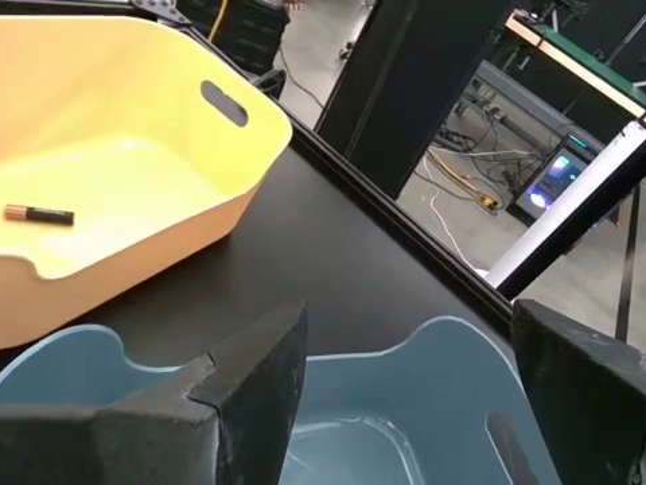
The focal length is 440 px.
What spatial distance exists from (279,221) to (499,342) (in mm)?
283

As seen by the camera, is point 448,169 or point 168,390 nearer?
point 168,390

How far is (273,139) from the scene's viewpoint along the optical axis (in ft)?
1.360

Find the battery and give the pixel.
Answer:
[41, 214]

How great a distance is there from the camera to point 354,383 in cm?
32.3

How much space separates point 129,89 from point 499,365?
41.6 cm

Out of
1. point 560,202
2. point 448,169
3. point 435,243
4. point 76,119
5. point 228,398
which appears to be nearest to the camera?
point 228,398

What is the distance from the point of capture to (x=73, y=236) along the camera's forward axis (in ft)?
1.231

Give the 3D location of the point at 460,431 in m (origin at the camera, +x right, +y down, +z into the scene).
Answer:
(0.092, 0.126, 0.282)

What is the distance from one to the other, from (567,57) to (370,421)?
280.6 cm

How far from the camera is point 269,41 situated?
279.7 centimetres

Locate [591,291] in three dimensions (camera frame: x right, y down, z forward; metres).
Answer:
(1.481, 0.271, 2.264)

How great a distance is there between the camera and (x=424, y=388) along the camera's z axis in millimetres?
299

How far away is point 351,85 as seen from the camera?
78.78 inches

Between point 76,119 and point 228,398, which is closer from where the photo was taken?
point 228,398

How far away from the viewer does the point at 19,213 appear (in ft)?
1.199

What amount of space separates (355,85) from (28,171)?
175.0 centimetres

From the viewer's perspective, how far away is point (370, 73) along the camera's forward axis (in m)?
1.878
